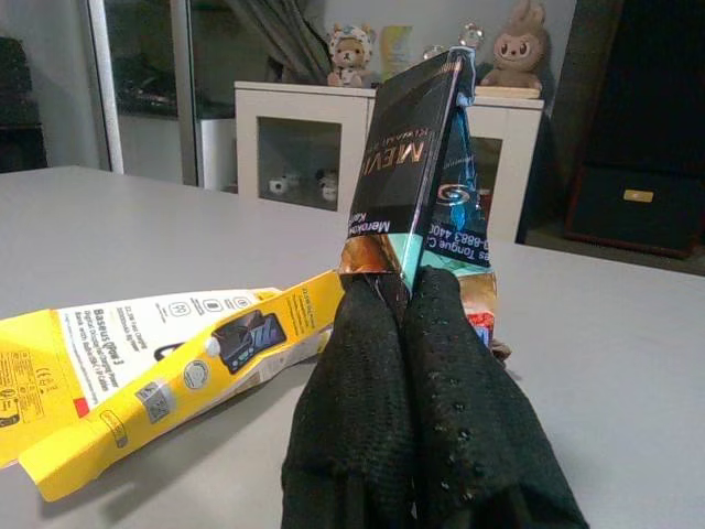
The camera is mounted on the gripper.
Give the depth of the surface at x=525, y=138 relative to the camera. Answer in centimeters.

94.5 cm

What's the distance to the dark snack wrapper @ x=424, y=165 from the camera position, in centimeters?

10.3 cm

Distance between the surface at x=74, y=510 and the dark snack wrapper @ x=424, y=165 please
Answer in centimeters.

21.4 cm

